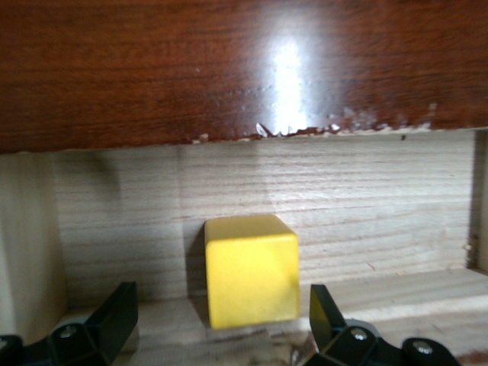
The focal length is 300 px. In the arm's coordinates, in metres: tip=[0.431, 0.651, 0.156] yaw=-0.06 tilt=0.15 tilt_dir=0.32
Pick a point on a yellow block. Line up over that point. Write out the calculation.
Yellow block: pixel (251, 268)
Where the gripper would land: (226, 291)
Offset right in the picture ~ 0.012 m
Offset up in the picture ~ 0.015 m
Picture right, in the arm's axes = (cos(yaw), sin(yaw)) = (cos(-0.06), sin(-0.06)) = (0.998, -0.060)
Picture up, in the arm's axes = (-sin(yaw), cos(yaw)) = (0.060, 0.998)
Move = offset right * picture right + offset up * picture up = 0.012 * (0.998, -0.060) + 0.015 * (0.060, 0.998) = (0.013, 0.014) m
Goal = tip + move = (0.431, 0.651) + (0.013, 0.014) = (0.444, 0.665) m
Length of the move = sqrt(0.013**2 + 0.014**2) = 0.019 m
Lined up before moving (within 0.02 m)? 0.019 < 0.02, so yes
